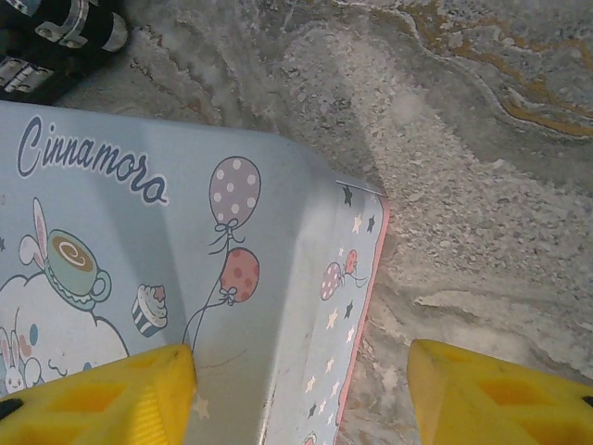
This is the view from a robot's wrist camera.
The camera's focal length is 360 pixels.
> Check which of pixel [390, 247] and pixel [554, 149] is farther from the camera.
Pixel [390, 247].
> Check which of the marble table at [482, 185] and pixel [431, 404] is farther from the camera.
The marble table at [482, 185].
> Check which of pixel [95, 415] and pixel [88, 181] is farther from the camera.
Pixel [88, 181].
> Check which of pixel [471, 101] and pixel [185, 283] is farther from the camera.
Pixel [471, 101].
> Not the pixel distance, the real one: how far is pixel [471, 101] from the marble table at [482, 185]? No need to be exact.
31 millimeters.
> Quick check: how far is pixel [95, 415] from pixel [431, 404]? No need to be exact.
67 millimeters.
